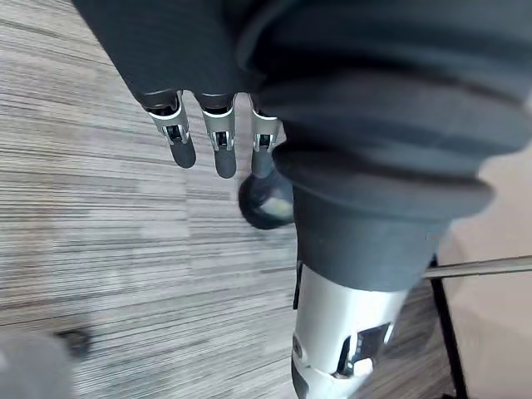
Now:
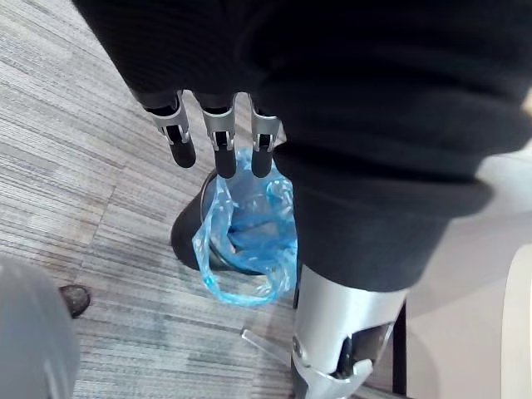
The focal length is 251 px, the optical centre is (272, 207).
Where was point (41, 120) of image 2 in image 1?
[106, 145]
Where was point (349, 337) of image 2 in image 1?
on the gripper
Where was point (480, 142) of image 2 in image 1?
on the gripper
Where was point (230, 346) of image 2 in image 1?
hidden
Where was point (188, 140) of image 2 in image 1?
on the gripper
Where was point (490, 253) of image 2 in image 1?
hidden
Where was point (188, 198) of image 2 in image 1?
[238, 176]
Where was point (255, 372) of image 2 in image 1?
hidden
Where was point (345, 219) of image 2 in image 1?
on the gripper
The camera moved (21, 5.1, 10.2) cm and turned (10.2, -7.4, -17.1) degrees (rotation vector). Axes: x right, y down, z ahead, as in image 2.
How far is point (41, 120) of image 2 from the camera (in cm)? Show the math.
Match in image 1: (106, 145)
Lens distortion: small
Corrected for the turn = (106, 145) rotated by (-10.2, 7.4, 17.1) degrees = (170, 156)
Parallax in x = 170 - 41 = 129 px
Pixels from centre = 170 - 272 = -102 px
Depth = (focal length * move right - pixels from centre * move ahead) / parallax = (251 * 21 - (-102) * 10.2) / 129 = (5271 - (-1040.4)) / 129 = 6311.4 / 129 = 48.9 cm
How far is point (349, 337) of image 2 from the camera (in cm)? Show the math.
Match in image 1: it moves with the camera, so can't triangulate
Depth by eye ~ 8.6 cm
